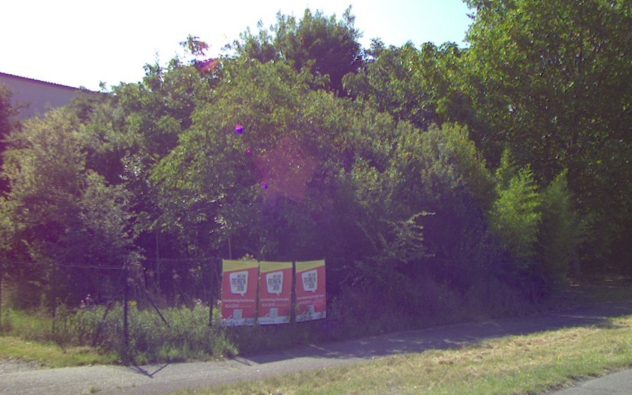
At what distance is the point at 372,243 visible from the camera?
60.9ft

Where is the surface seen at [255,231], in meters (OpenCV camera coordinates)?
(-1.47, 0.80, 15.39)

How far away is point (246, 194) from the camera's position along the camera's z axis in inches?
630

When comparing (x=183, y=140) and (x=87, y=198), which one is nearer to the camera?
(x=183, y=140)

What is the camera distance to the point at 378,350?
11.4m

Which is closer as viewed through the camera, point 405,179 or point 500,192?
point 405,179

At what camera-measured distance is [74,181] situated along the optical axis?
758 inches

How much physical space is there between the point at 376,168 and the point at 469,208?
2.92 metres

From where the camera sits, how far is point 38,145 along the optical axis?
1988 centimetres

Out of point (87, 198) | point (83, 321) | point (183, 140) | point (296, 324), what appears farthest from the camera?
point (87, 198)

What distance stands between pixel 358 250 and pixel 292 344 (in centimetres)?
651

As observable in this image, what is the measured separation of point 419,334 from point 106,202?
971 centimetres

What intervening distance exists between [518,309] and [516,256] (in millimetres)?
1893

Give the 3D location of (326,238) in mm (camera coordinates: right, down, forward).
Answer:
(291, 1201, 19127)

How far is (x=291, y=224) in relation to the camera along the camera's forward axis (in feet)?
58.7

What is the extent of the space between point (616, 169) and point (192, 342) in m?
26.5

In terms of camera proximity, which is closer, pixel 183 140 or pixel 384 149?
pixel 183 140

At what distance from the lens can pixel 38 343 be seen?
11.6 m

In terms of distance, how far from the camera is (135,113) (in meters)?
24.0

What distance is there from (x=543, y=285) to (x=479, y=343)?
34.7 feet

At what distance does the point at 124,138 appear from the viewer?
72.2 ft

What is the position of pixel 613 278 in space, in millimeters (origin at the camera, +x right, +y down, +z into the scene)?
(15694, 4155, 34129)

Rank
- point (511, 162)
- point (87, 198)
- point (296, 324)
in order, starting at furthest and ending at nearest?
point (511, 162) > point (87, 198) > point (296, 324)
